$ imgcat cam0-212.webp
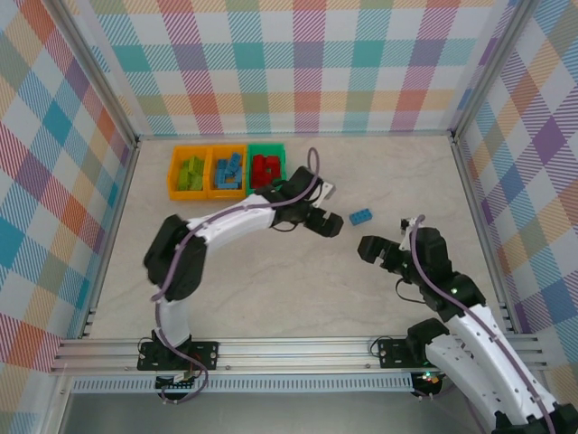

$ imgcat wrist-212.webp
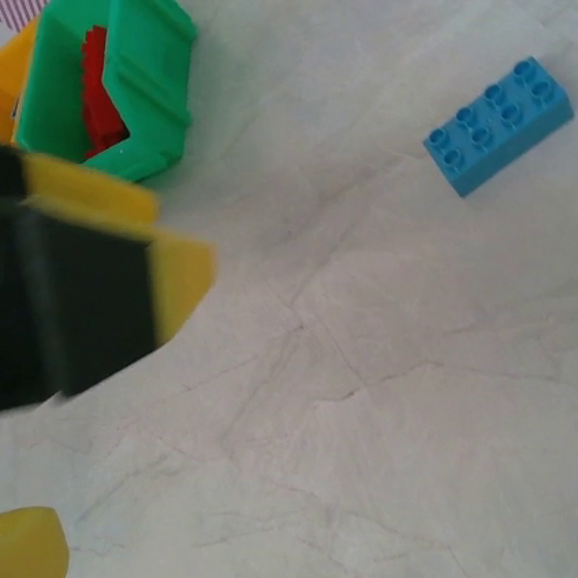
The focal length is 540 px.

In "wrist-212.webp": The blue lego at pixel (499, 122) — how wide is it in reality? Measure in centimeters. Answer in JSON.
{"estimate_cm": 3.6}
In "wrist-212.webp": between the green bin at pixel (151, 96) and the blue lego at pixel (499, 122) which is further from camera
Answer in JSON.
{"estimate": "green bin"}
